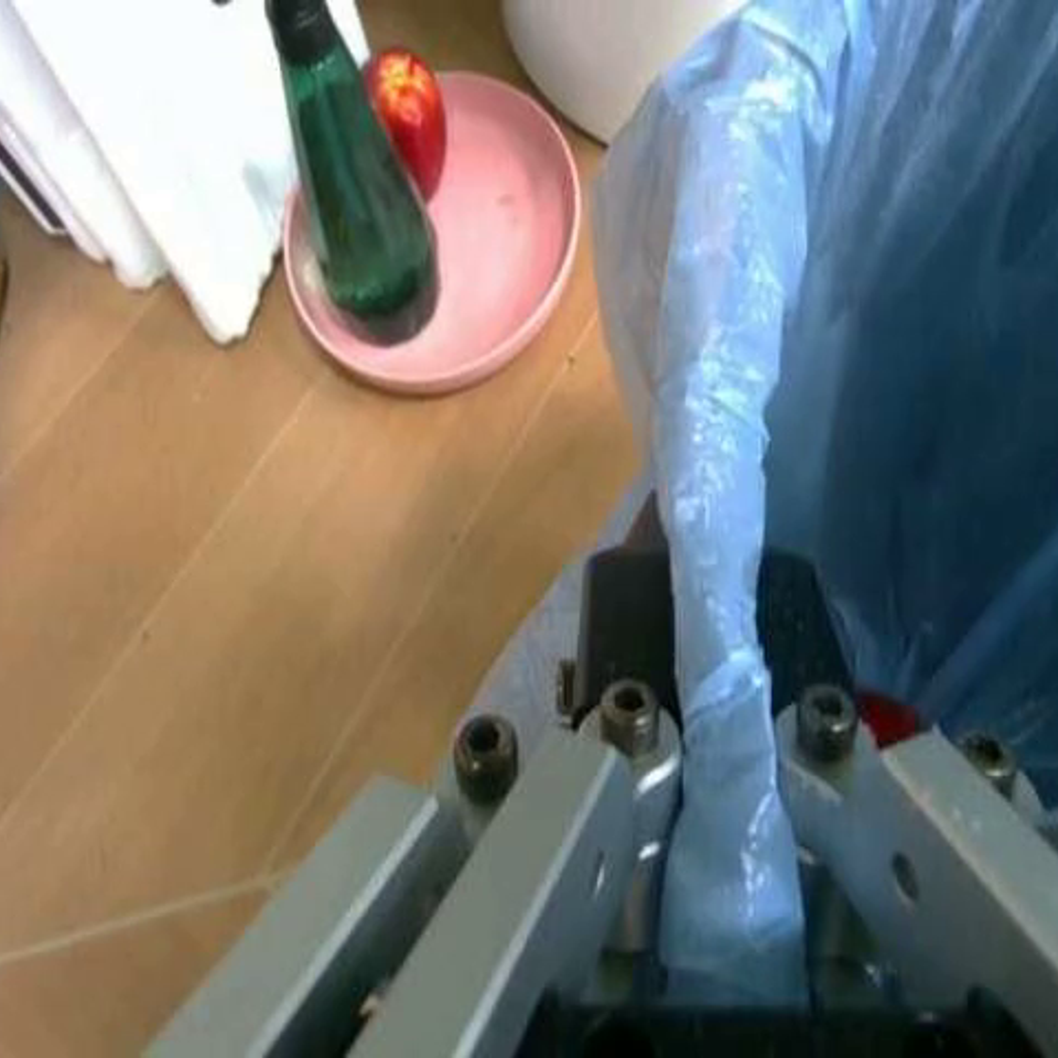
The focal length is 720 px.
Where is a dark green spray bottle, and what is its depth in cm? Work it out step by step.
Pixel: (355, 186)
Edge pixels: (298, 178), (398, 157)
Size in the image = √((398 - 298)² + (178 - 157)²) = 102 px
True size ≈ 5.9 cm
Depth = focal length · true size / size in the image = 720 · 5.9 / 102 = 41.6 cm
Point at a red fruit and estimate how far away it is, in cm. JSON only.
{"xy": [408, 113], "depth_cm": 48.0}
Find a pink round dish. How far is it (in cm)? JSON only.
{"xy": [474, 245], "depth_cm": 53.1}
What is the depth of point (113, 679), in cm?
43.0
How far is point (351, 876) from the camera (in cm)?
7.2
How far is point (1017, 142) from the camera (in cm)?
17.7
